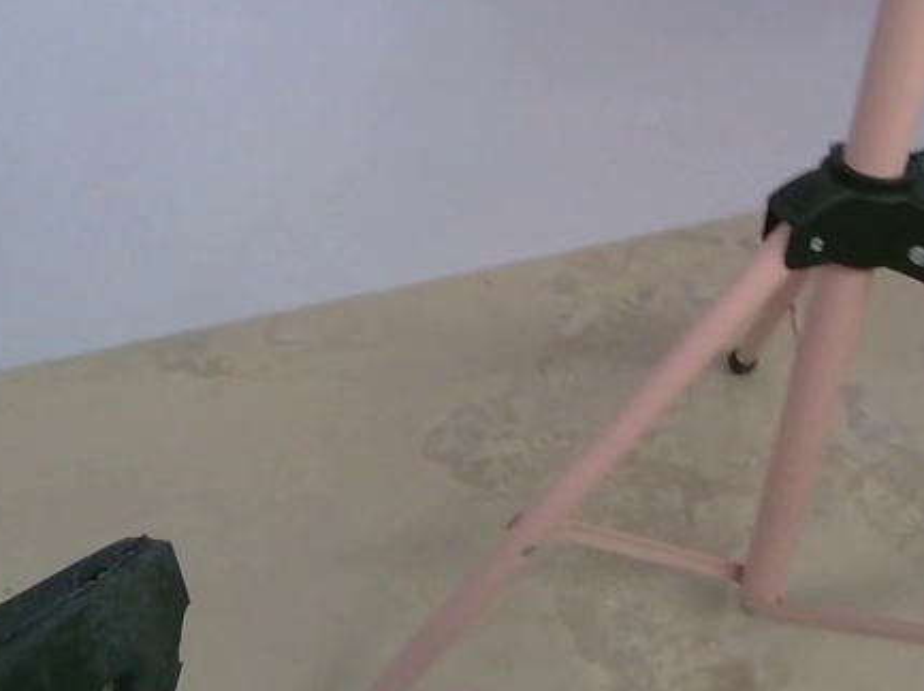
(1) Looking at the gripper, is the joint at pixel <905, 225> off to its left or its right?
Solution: right
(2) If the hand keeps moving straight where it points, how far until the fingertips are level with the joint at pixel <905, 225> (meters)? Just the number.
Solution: 0.167
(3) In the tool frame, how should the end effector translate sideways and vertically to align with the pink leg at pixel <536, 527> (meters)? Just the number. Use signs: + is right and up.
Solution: -0.008, -0.142
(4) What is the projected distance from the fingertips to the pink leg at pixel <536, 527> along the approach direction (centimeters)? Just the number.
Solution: 16.8
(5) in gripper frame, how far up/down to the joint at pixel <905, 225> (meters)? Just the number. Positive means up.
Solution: -0.021
